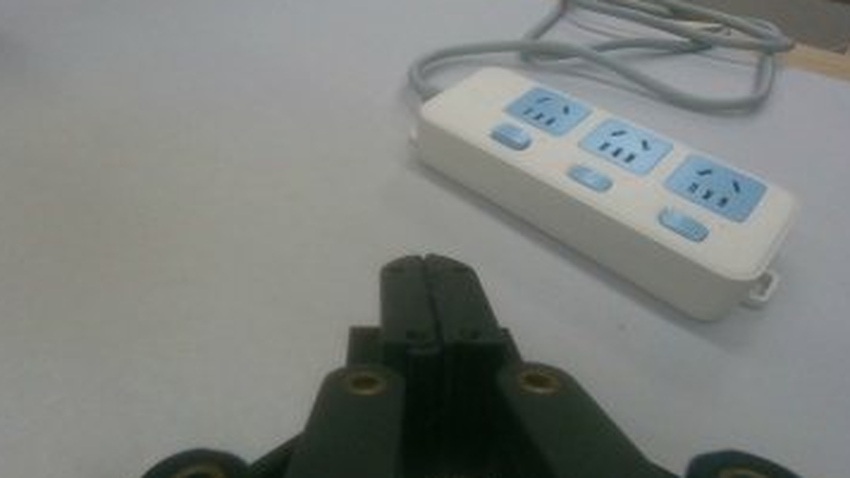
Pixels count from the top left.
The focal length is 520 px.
Can u tell how long the power strip seen at x=662, y=211 is
Reply in plain English.
=> I'd guess 161 mm.
Looking at this photo, what's the depth of the power strip seen at x=662, y=211? Reply in plain English.
=> The power strip seen at x=662, y=211 sits about 213 mm away.
How far does the blue switch seen at x=509, y=135 lie from the point of view of this shot? Reply in plain English.
=> Close to 243 mm.
